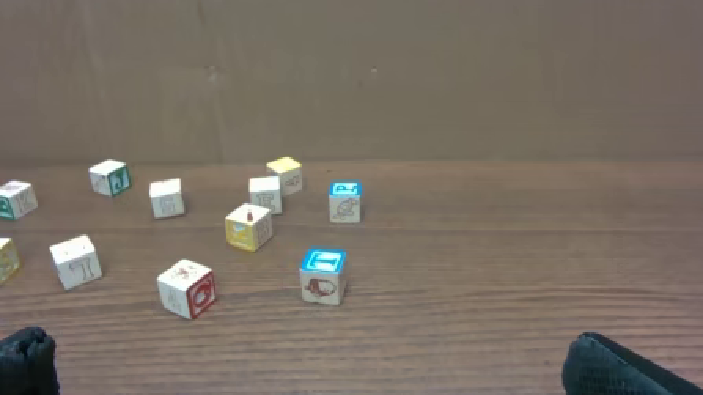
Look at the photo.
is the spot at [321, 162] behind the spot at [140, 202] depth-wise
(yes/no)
yes

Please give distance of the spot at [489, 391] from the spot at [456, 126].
0.363 metres

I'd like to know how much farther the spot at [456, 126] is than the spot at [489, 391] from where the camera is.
0.298 metres

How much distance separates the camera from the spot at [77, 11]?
0.565 metres

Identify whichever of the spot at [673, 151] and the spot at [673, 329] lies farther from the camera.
the spot at [673, 151]

